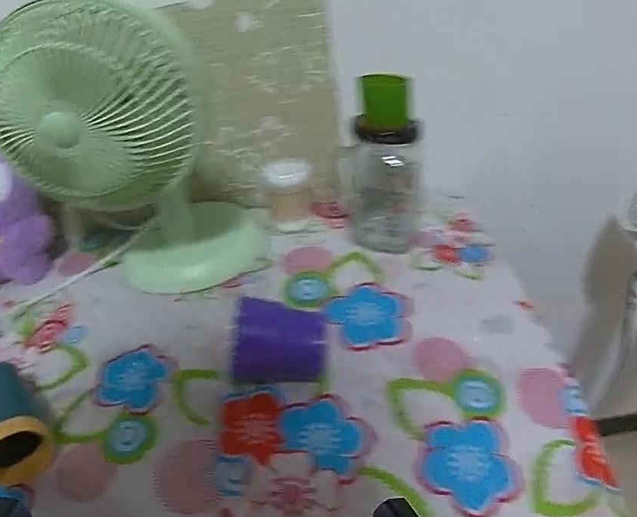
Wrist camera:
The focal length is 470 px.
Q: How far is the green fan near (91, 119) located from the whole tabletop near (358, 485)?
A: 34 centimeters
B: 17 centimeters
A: A
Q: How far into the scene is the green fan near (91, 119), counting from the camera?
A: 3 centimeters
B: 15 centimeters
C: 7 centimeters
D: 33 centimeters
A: D
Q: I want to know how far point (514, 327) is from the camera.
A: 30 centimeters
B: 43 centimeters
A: B
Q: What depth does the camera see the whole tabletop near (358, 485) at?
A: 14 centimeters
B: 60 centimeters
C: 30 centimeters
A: C
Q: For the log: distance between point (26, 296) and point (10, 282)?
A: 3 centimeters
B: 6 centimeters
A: B
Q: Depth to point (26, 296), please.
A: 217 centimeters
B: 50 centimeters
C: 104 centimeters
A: B
